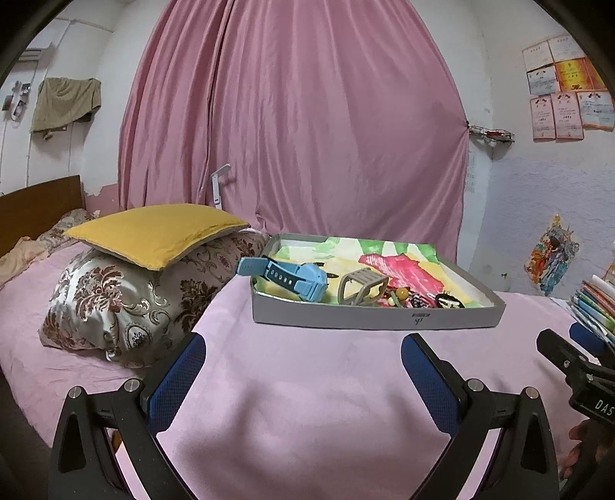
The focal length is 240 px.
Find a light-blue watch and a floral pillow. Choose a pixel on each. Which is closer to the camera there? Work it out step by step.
Light-blue watch: pixel (306, 280), depth ≈ 25.3 cm
Floral pillow: pixel (125, 309), depth ≈ 37.1 cm
Comparison: 25.3 < 37.1
Closer to the camera: light-blue watch
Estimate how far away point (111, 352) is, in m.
0.33
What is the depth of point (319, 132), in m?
1.16
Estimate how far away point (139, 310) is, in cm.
40.1
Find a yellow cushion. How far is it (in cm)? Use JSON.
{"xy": [152, 237], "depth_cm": 44.8}
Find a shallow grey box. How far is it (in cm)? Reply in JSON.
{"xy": [270, 309], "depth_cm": 23.1}
